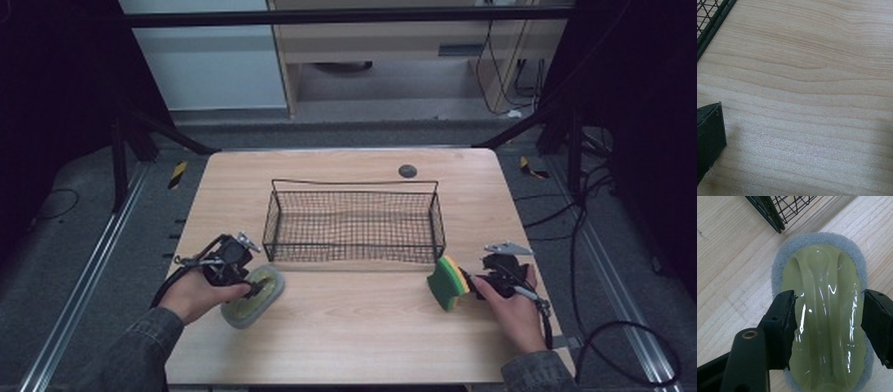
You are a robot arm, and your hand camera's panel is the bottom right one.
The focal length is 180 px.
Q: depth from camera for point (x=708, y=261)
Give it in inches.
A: roughly 6.9 inches
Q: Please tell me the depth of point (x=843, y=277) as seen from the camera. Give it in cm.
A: roughly 11.5 centimeters
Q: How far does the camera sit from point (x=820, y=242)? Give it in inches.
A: roughly 6.0 inches
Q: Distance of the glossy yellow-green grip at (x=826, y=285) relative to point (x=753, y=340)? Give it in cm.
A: roughly 6.7 centimeters
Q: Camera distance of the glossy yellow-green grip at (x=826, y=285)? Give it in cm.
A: roughly 11.9 centimeters
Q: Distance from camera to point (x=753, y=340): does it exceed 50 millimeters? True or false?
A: true
